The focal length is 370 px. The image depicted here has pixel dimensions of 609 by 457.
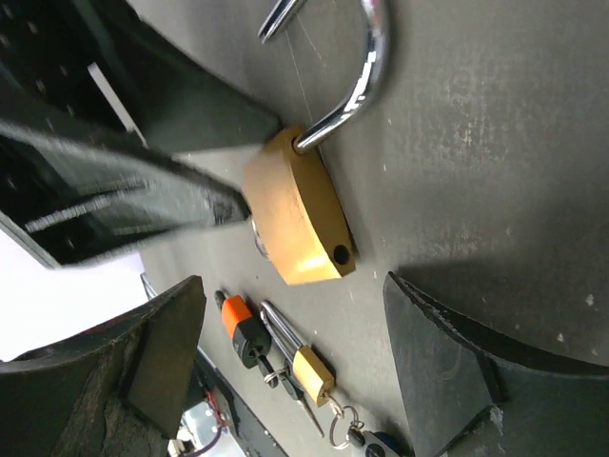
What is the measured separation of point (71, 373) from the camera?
0.06 metres

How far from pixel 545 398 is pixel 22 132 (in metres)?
0.14

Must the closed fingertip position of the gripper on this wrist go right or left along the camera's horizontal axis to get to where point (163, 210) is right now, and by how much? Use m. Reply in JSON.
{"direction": "left", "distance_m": 0.048}

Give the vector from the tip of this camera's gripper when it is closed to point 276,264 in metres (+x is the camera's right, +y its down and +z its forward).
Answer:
(-0.010, -0.004, 0.033)

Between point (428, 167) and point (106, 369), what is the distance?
0.10 meters

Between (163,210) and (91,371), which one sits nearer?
(91,371)

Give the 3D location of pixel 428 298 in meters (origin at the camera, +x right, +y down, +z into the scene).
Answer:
(0.039, 0.021, 0.117)

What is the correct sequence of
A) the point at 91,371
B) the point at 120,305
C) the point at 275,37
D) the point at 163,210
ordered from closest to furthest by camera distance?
the point at 91,371
the point at 163,210
the point at 275,37
the point at 120,305

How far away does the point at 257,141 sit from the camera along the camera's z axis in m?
0.18

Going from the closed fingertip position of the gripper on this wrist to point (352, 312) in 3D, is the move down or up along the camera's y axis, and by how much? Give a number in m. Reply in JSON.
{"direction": "down", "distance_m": 0.020}

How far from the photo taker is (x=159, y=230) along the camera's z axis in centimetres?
14.5

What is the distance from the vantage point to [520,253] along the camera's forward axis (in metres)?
0.10

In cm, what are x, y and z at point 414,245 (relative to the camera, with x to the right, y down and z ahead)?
(4.0, 0.5, 13.5)

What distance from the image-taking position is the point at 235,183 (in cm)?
24.1

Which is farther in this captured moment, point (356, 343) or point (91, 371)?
point (356, 343)

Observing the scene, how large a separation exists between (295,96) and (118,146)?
0.249 ft

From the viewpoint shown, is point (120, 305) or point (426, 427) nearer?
point (426, 427)

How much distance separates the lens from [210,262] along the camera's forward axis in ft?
1.13

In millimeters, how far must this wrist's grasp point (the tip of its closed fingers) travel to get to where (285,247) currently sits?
24

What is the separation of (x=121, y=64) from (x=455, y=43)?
0.14m

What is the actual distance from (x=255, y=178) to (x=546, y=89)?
0.12 metres

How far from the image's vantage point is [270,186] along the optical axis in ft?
0.54

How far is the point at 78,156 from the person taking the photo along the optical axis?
0.12 m

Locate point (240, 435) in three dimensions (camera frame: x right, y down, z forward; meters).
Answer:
(-0.082, 0.259, 0.470)

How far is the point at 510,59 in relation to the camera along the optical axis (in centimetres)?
8.9

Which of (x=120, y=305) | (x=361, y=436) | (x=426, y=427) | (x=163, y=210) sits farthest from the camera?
(x=120, y=305)

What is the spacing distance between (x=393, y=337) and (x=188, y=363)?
72mm
